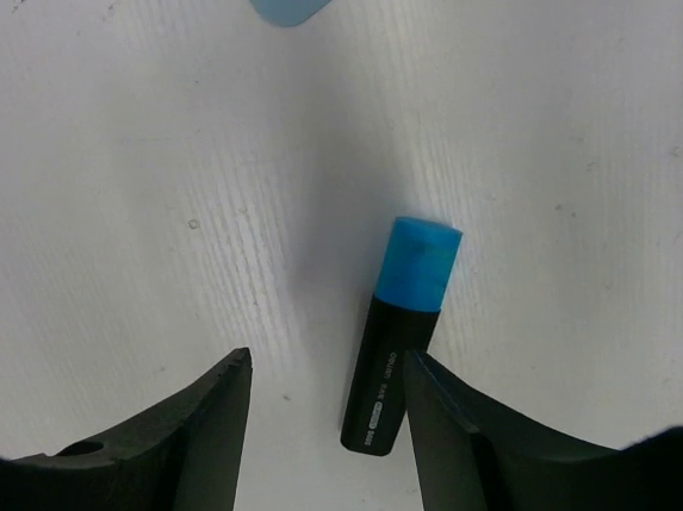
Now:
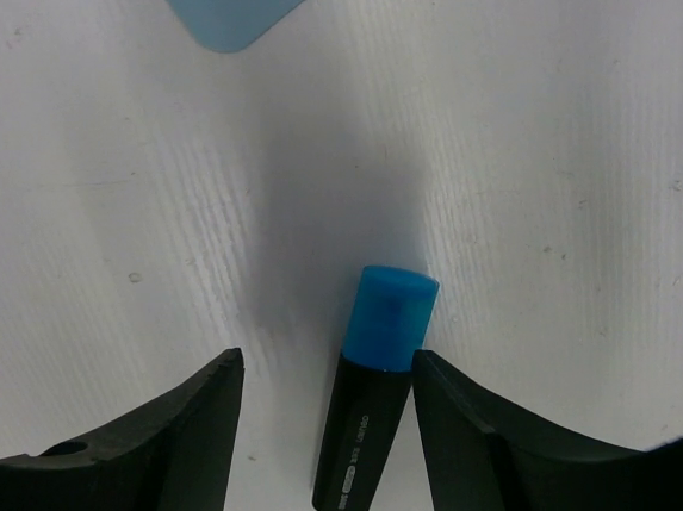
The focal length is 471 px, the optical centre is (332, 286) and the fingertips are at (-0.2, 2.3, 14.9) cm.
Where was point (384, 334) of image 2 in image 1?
[413, 278]
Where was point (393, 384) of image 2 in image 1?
[421, 322]
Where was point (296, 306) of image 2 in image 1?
[334, 253]
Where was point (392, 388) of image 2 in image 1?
[420, 327]
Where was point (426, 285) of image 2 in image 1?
[450, 236]
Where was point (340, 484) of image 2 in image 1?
[367, 419]
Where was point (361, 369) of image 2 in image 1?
[391, 308]
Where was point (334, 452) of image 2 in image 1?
[363, 387]
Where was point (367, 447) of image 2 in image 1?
[393, 384]
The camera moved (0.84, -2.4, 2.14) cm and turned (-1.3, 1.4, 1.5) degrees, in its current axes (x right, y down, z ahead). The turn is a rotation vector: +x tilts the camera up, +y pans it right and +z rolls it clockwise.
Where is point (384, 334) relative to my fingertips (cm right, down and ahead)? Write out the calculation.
In image 1: (413, 278)
Lens distortion: small
Corrected for the turn = (413, 278) rotated by (1.3, -1.4, -1.5) degrees = (401, 265)
Shift in y = 265 - 334 = -69 px
Pixels from centre = 265 - 286 = -21 px
Depth = (focal length · move down - pixels from centre · move ahead) / shift = (471 · (-2.4) - (-21) · 2.14) / (-69) = (-1130.4 - (-44.94)) / (-69) = -1085.46 / (-69) = 15.7 cm
Right of the camera = (x - centre x) · depth / focal length = (384 - 332) · 15.7 / 471 = 1.7 cm
Down from the camera = (y - centre y) · depth / focal length = (334 - 286) · 15.7 / 471 = 1.6 cm
From the fingertips = (right, down, depth) - fingertips = (1.7, 1.6, 15.7) - (-0.2, 2.3, 14.9) = (1.9, -0.7, 0.8) cm
Between the fingers? maybe
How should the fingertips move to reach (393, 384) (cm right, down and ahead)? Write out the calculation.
In image 1: (421, 322)
Lens distortion: small
Corrected for the turn = (421, 322) rotated by (1.3, -1.4, -1.5) degrees = (410, 309)
Shift in y = 309 - 384 = -75 px
Pixels from centre = 309 - 286 = 23 px
Depth = (focal length · move down - pixels from centre · move ahead) / shift = (471 · (-2.4) - 23 · 2.14) / (-75) = (-1130.4 - 49.22) / (-75) = -1179.62 / (-75) = 15.7 cm
Right of the camera = (x - centre x) · depth / focal length = (393 - 332) · 15.7 / 471 = 2.0 cm
Down from the camera = (y - centre y) · depth / focal length = (384 - 286) · 15.7 / 471 = 3.3 cm
From the fingertips = (right, down, depth) - fingertips = (2.0, 3.3, 15.7) - (-0.2, 2.3, 14.9) = (2.2, 1.0, 0.8) cm
Between the fingers? maybe
